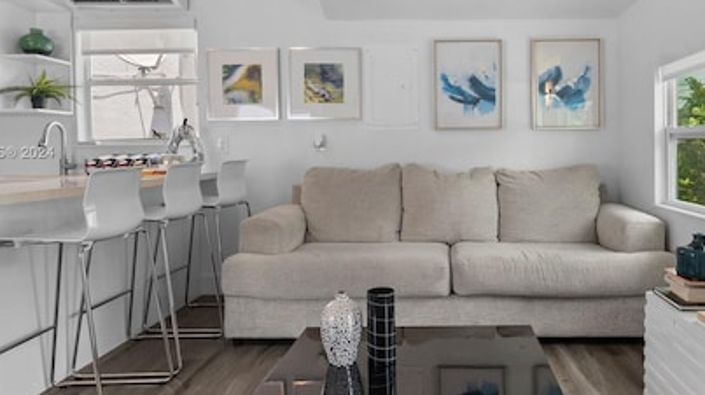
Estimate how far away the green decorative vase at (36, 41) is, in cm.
404.3
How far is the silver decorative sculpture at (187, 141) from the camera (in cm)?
400.8
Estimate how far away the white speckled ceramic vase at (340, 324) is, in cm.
167.1
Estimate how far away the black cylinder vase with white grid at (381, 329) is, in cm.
169.0
